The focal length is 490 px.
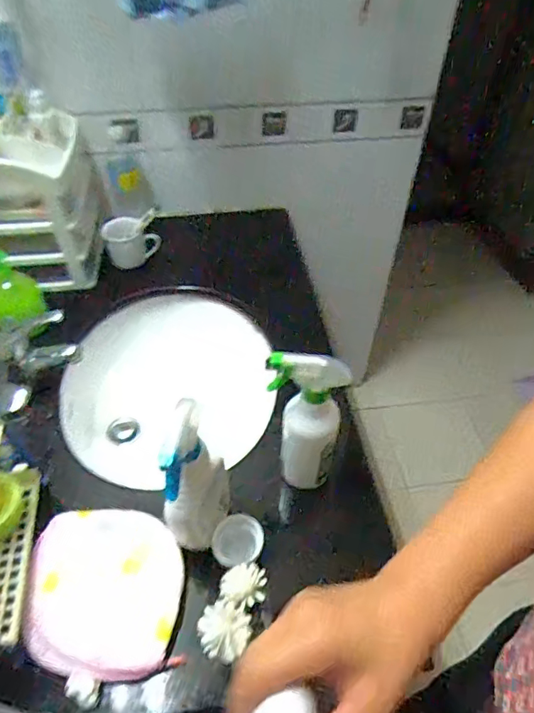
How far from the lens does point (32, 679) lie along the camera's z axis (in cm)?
49.7

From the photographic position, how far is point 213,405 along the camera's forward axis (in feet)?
3.11

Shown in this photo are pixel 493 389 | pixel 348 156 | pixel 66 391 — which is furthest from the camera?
pixel 493 389

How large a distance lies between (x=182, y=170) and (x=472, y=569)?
1.00 metres

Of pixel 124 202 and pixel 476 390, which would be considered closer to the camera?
pixel 124 202

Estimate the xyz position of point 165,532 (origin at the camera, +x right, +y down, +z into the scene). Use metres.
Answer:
(-0.127, 0.221, 0.610)

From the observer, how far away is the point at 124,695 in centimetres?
51.0

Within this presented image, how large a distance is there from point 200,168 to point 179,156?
5.6 centimetres

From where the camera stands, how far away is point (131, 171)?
1052 millimetres

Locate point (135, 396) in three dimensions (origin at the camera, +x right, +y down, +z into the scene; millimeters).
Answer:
(-255, 77, 945)

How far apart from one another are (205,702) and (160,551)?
0.17 m

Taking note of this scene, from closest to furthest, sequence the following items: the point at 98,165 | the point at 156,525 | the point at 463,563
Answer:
1. the point at 463,563
2. the point at 156,525
3. the point at 98,165

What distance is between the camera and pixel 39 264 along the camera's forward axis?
891mm

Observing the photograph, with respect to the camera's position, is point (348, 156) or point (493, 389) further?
point (493, 389)

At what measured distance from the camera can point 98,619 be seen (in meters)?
0.55

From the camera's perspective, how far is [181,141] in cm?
104.2

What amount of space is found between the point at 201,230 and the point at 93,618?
75.6cm

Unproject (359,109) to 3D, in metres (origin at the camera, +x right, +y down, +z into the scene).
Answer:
(0.191, -0.512, 1.010)

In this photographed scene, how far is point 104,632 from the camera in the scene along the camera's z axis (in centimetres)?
53.9

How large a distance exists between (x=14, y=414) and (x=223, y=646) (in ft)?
1.66

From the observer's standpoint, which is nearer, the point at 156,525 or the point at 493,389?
the point at 156,525

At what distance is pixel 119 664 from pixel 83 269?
0.67 metres

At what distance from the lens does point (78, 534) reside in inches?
23.95
